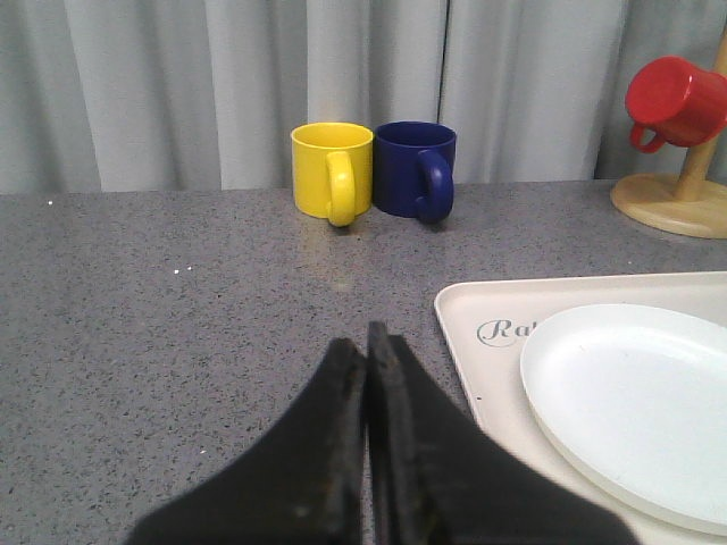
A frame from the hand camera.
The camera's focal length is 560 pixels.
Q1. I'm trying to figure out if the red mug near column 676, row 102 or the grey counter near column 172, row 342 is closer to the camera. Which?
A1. the grey counter

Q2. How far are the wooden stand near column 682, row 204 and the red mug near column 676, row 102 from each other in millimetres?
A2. 147 mm

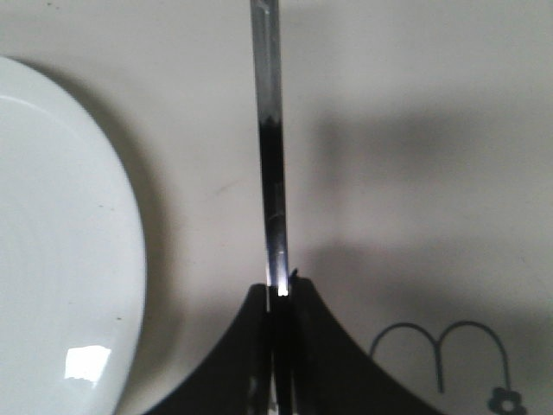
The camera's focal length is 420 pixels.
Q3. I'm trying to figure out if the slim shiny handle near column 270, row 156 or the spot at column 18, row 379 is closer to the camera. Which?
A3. the slim shiny handle near column 270, row 156

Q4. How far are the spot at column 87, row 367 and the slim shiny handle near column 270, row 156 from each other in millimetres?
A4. 116 mm

